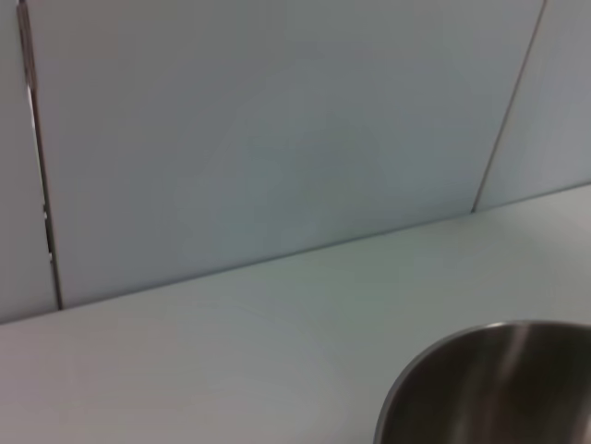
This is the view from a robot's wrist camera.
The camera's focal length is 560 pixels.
Prompt: Depth to the point at <559, 60>, please. Answer in a sentence.
Response: The point at <559, 60> appears at a camera distance of 51.0 centimetres.

Prompt: quick q: the pale panelled wall near <278, 121> farther from cam than the point at <548, 402>? Return a boolean.
Response: true

Prompt: At what distance from the camera does the point at <500, 296> appear? Answer in a sentence.
Response: The z-distance from the camera to the point at <500, 296> is 45.5 centimetres.

Prompt: What's the z-distance of the point at <374, 160> from the camera? Answer in a sentence.
Response: In camera coordinates, the point at <374, 160> has a depth of 45.9 centimetres.

